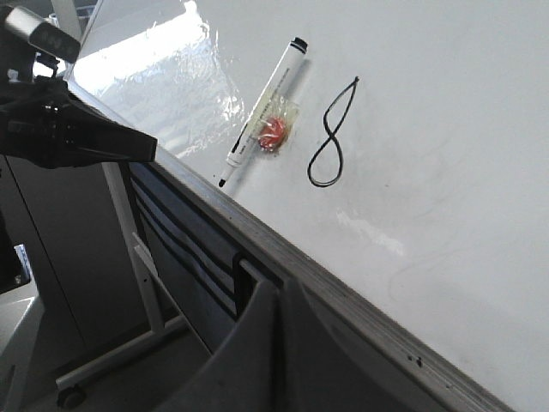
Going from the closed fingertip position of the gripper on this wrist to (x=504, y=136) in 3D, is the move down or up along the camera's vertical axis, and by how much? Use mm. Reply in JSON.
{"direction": "up", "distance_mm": 65}

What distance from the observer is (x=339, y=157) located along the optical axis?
30.8 cm

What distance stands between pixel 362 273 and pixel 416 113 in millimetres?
109

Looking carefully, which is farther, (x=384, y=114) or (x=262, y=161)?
(x=262, y=161)

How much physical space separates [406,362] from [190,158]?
1.016 ft

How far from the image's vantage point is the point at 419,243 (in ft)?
0.81

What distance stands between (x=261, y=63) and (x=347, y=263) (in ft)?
0.74

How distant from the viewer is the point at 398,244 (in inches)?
10.11

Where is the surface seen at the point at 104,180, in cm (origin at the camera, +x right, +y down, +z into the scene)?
(-44.5, -4.2, 108.1)

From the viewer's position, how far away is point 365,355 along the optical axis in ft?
0.81

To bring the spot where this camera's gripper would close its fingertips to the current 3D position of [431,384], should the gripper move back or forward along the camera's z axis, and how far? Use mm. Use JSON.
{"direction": "forward", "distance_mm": 101}

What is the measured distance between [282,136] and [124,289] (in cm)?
103.9

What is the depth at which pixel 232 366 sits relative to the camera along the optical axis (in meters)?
0.07

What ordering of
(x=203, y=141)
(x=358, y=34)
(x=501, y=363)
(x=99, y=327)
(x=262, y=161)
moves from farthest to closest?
(x=99, y=327) > (x=203, y=141) > (x=262, y=161) > (x=358, y=34) > (x=501, y=363)

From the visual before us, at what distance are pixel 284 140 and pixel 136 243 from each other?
0.90 metres

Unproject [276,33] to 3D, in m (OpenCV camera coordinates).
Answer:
(-0.001, -0.157, 0.404)

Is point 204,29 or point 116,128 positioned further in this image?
point 204,29

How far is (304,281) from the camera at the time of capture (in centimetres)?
29.2

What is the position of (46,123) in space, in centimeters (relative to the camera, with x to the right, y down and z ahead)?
(-17.3, -5.5, 31.7)

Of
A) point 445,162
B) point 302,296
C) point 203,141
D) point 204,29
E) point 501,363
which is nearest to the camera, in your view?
point 302,296

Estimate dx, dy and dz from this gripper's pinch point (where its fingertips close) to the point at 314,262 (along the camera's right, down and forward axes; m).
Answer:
(0.025, 0.014, 0.180)

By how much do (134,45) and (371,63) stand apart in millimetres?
478

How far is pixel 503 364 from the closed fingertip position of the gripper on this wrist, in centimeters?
14.5

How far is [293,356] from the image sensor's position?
0.246ft

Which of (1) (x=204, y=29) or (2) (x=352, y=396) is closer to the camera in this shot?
(2) (x=352, y=396)

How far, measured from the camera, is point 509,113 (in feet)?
0.76

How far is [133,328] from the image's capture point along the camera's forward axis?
130.1cm
